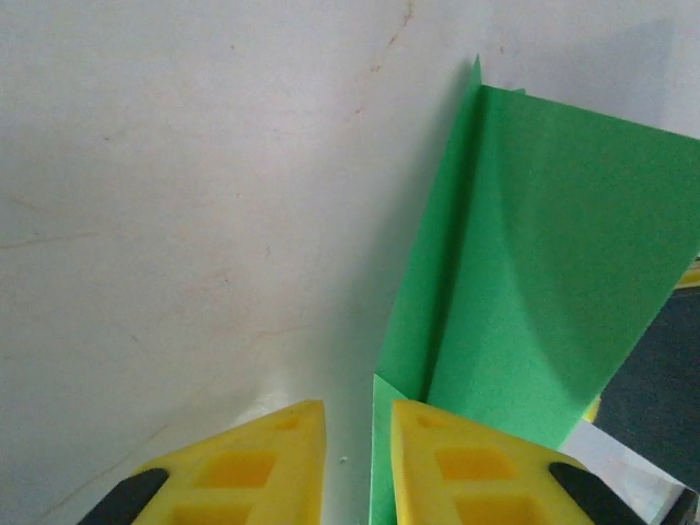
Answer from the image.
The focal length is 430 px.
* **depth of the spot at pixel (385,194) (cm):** 11.7
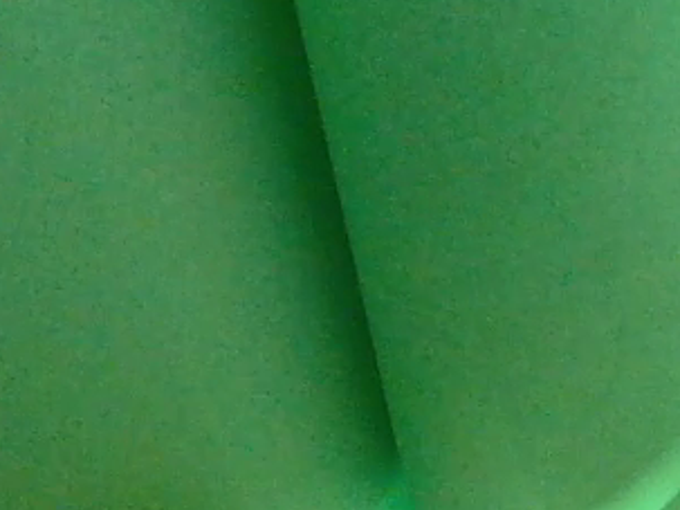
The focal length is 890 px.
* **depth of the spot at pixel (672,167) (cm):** 8.1
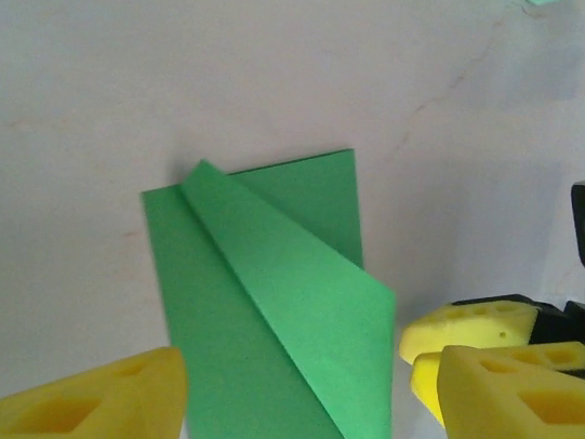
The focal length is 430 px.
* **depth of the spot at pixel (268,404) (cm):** 17.6
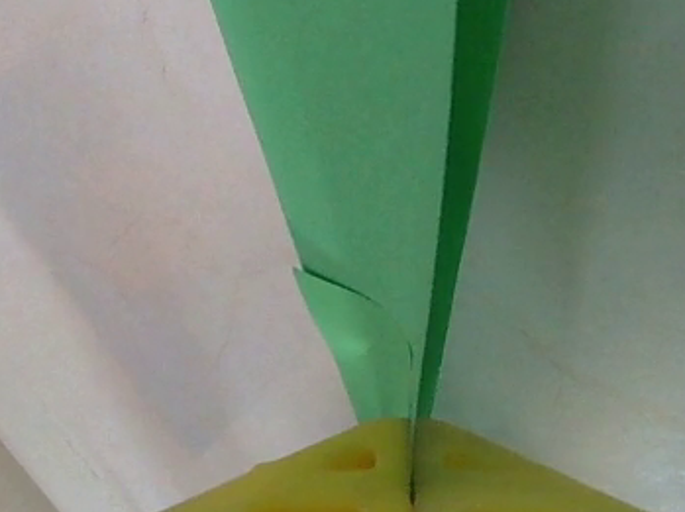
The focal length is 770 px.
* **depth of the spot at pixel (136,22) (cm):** 16.7
